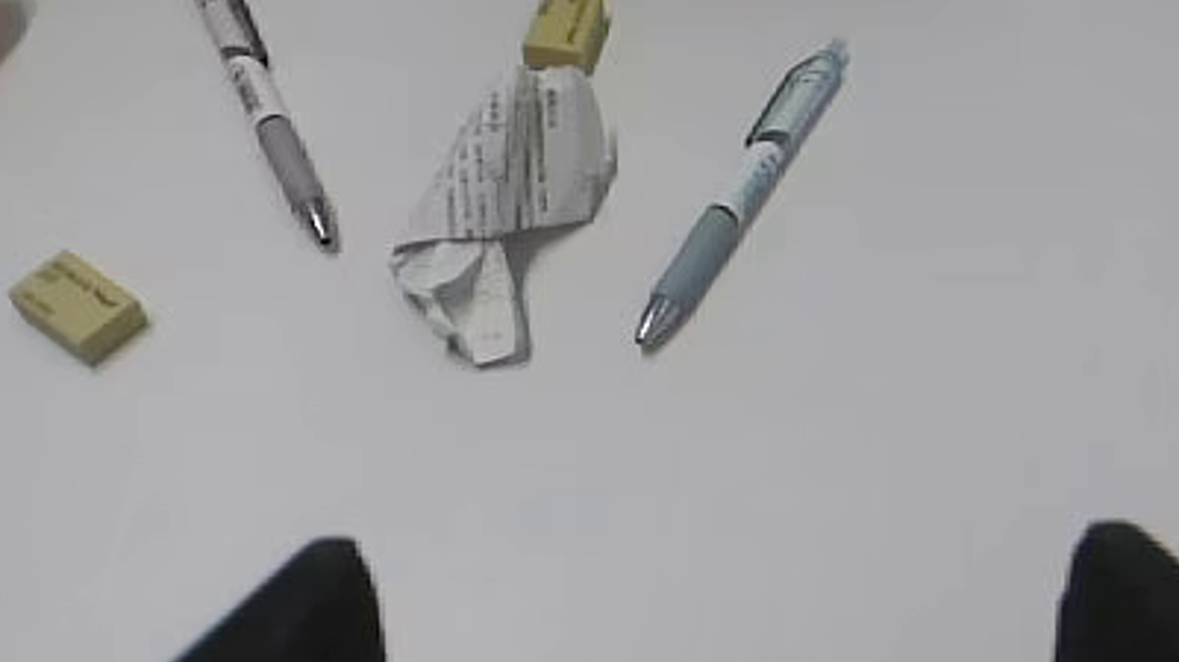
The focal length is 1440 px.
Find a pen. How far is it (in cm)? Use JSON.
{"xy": [812, 83], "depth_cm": 47.7}
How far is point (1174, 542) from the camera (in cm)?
38.0
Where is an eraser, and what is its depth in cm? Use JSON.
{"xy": [69, 298], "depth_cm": 41.0}
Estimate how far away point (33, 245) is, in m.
0.436
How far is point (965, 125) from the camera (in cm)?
47.5
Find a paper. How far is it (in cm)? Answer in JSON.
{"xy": [533, 157], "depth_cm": 42.9}
